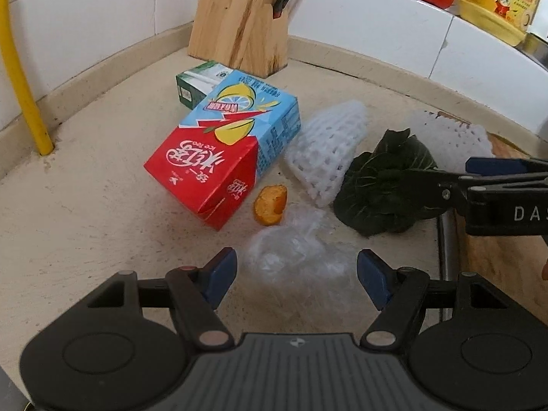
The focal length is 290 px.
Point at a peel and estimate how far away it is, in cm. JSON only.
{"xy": [270, 204], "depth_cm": 20.7}
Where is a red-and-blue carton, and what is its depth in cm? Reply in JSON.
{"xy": [226, 148], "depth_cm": 18.5}
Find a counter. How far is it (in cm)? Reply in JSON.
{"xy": [84, 228], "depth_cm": 17.6}
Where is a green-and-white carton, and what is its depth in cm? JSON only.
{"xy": [197, 84], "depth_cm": 27.4}
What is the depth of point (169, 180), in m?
0.177
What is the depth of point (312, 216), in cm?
22.7
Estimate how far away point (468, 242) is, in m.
0.210
